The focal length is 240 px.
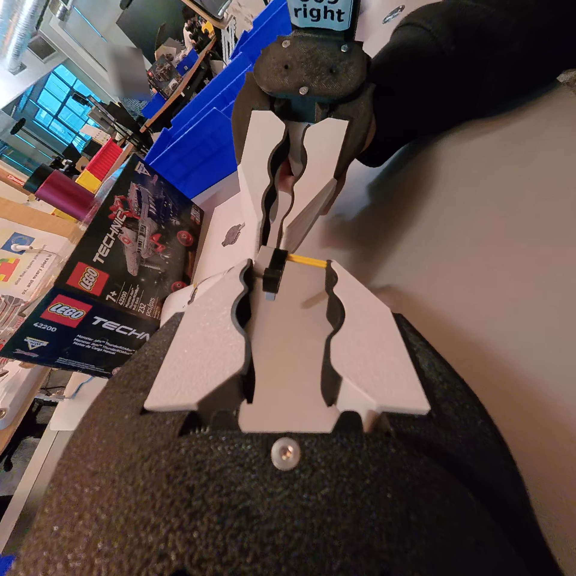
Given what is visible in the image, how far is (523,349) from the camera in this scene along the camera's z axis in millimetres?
130

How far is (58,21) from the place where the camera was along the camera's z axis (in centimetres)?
481.9

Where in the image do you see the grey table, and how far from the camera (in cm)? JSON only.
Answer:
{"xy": [467, 233], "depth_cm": 17.4}

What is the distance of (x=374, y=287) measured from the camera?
19.7 centimetres

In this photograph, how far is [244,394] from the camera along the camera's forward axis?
0.245 feet

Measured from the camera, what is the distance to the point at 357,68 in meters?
0.156

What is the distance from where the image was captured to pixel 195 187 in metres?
0.528

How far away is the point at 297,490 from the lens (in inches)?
1.77

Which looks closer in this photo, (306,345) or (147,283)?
(306,345)

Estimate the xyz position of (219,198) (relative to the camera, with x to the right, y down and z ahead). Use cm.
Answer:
(-13.3, -17.3, 46.7)

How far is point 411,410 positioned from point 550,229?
0.168m

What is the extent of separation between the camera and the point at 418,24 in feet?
0.596

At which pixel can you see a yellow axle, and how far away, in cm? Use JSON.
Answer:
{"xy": [307, 261], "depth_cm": 14.1}

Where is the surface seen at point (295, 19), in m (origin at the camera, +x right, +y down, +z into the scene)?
(0.005, -0.176, 0.159)

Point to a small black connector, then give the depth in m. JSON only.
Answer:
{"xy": [274, 270], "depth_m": 0.131}

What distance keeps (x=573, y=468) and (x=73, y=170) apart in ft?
9.106

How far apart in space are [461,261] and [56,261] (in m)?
0.410

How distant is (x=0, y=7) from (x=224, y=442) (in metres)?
7.627

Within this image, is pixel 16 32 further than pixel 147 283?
Yes

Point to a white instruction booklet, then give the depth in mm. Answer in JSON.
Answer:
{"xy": [224, 237], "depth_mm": 377}

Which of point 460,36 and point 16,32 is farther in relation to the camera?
point 16,32
